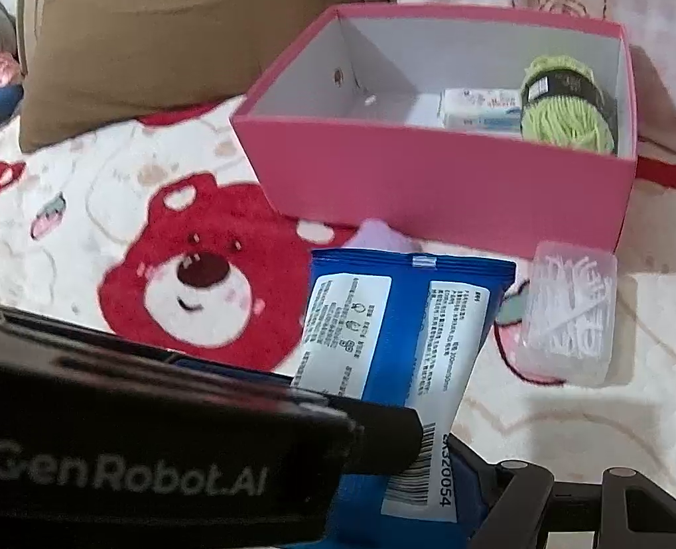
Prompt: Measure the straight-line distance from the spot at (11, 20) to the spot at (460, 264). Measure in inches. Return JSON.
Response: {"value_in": 55.7}

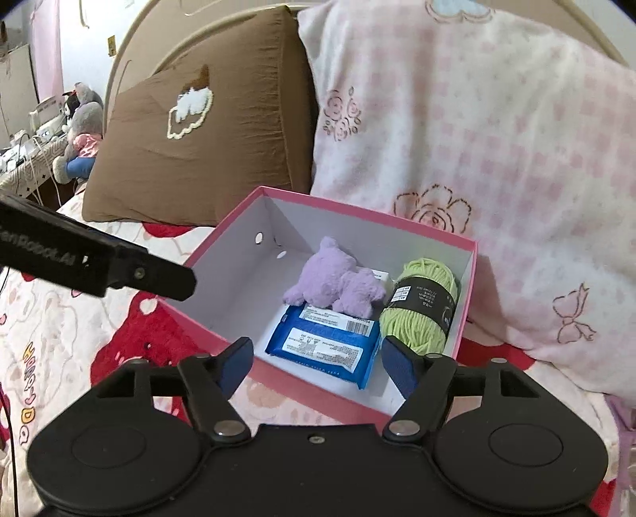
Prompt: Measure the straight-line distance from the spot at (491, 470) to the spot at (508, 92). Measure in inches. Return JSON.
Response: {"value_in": 12.3}

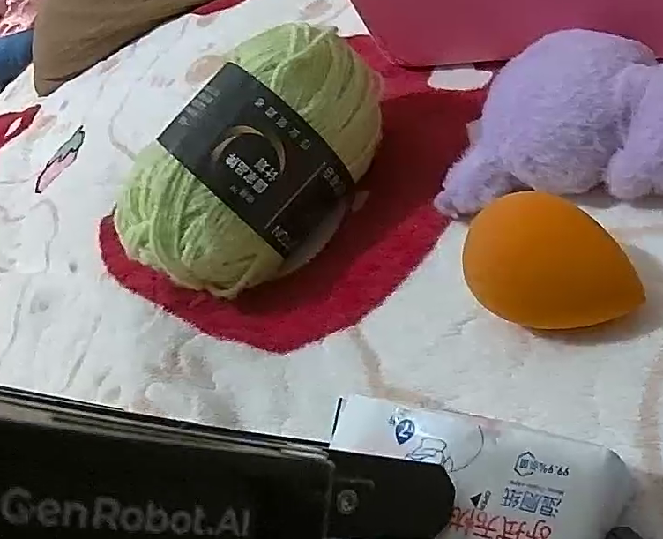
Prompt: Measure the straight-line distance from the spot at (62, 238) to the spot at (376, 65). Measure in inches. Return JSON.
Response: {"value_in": 8.9}

